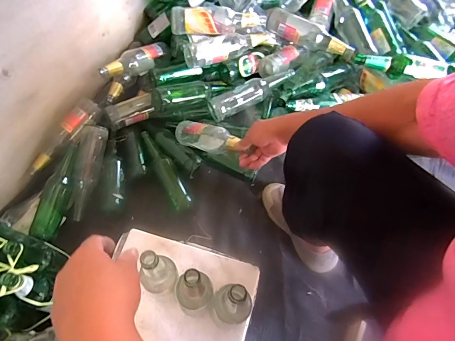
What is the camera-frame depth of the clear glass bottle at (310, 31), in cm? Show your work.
Edges: (267, 16), (353, 57)
Physical span across the view ≈ 28.3 cm
Apparent span = √((353 - 267)² + (57 - 16)²) = 95 px
Focal length ≈ 320 px
Depth = focal length × physical span / apparent span = 320 × 28.3 / 95 = 95.3 cm
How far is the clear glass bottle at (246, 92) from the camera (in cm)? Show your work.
Edges: (210, 112), (295, 72)
Physical span across the view ≈ 27.6 cm
Apparent span = √((295 - 210)² + (112 - 72)²) = 94 px
Depth = focal length × physical span / apparent span = 320 × 27.6 / 94 = 94.0 cm
